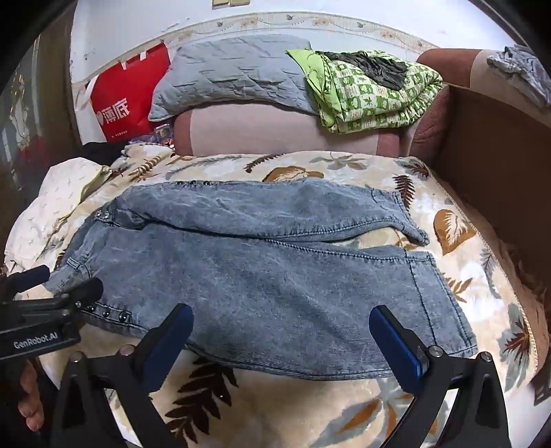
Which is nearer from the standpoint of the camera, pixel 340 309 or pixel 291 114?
pixel 340 309

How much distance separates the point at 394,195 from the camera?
1.266ft

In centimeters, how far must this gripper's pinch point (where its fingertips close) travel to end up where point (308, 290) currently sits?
10.7

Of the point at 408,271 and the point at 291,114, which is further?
the point at 291,114

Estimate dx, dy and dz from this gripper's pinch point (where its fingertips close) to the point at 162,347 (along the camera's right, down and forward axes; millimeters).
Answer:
(-49, 7, -59)

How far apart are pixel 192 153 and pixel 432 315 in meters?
0.774

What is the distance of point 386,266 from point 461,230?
232 mm

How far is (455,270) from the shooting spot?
249 mm

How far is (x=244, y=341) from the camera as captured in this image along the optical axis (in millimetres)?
178

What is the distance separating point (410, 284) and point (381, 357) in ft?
0.358

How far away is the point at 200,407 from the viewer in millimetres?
138

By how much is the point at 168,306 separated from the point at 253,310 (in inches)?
3.74

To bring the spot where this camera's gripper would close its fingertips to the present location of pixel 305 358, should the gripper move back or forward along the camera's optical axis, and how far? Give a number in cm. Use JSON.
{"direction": "forward", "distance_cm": 4.3}

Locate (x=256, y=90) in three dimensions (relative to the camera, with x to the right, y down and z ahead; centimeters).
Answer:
(-7.0, -46.8, 52.7)

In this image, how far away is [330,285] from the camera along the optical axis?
9.25 inches

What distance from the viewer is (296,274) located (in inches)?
9.79

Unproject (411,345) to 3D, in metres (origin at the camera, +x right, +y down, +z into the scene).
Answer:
(0.054, 0.042, 0.067)

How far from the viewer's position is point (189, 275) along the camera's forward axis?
0.787 ft

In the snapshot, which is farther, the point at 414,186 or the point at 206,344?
the point at 414,186

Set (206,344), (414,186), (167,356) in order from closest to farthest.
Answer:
(167,356), (206,344), (414,186)

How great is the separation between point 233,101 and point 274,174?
352mm

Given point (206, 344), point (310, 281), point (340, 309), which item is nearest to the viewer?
point (206, 344)

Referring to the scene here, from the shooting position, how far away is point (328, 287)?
23.2 centimetres

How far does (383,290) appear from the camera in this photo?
22.5cm

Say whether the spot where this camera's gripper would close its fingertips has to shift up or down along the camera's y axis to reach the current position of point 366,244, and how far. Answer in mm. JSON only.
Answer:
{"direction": "up", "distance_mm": 34}

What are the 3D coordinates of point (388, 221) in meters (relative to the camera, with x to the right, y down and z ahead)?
(0.160, -0.031, 0.279)

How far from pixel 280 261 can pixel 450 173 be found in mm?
662
